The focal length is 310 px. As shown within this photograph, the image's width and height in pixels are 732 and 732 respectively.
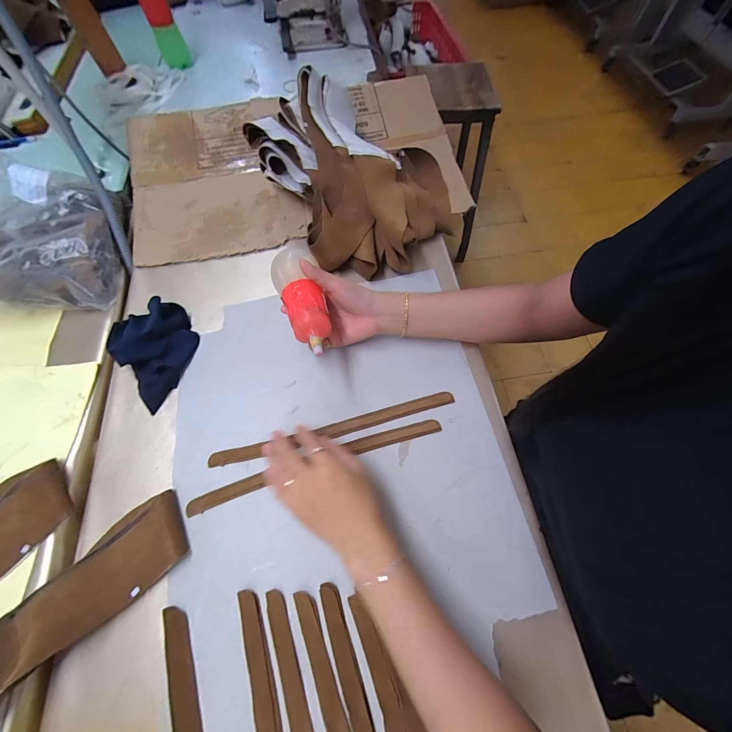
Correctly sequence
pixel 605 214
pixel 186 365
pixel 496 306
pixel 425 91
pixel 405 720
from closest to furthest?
pixel 405 720 → pixel 496 306 → pixel 186 365 → pixel 425 91 → pixel 605 214

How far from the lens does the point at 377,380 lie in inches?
17.24

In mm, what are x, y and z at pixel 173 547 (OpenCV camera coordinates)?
(-210, 198, 344)

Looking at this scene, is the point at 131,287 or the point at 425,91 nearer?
the point at 131,287

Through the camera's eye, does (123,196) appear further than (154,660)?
Yes

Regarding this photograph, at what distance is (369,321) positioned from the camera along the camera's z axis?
41.9cm

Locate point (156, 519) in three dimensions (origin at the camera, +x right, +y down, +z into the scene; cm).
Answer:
(-23.7, 17.4, 35.7)

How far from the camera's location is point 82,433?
0.41 m

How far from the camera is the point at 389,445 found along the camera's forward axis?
39.6 cm

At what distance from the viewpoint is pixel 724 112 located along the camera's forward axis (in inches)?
64.00

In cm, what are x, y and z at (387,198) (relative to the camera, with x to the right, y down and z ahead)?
(3.3, -25.3, 47.6)

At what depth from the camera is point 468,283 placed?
1.38m

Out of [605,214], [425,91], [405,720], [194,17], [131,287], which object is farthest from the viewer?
[605,214]

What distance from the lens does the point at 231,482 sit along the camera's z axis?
0.38 m

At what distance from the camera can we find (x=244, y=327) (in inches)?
18.62

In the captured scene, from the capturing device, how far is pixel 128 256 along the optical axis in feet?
1.73

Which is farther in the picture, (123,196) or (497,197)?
(497,197)

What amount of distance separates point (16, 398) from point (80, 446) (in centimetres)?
13.2

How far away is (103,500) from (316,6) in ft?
3.48

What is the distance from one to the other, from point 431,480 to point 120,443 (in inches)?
15.88

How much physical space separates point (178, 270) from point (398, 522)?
0.51 metres

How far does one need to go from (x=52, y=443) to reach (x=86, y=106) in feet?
2.23

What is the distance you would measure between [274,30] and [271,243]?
0.70m
